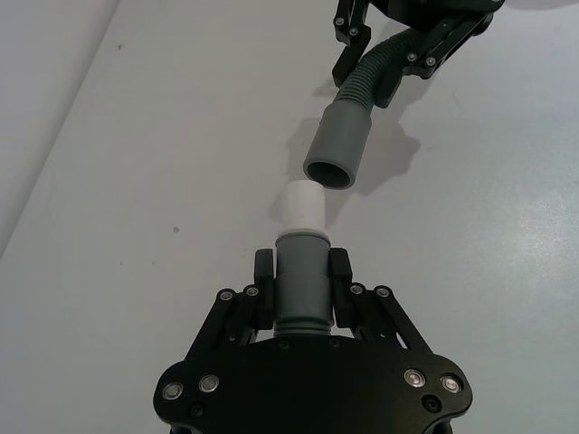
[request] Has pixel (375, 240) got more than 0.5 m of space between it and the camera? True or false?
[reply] false
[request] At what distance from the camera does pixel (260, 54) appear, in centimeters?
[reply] 37
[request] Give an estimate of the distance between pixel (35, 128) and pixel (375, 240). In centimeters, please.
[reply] 33
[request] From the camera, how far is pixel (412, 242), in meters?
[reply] 0.23
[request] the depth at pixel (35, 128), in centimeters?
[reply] 33
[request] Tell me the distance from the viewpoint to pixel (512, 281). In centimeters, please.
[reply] 21
